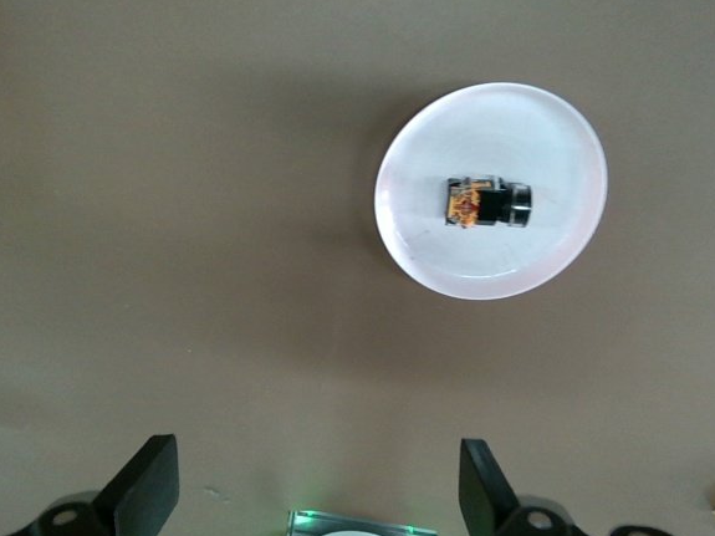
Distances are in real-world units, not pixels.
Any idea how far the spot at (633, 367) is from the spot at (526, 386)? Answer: 10.5 cm
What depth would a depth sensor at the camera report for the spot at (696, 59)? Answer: 35.2 cm
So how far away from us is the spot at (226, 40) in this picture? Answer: 36.7 cm
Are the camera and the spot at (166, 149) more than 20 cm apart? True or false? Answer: true
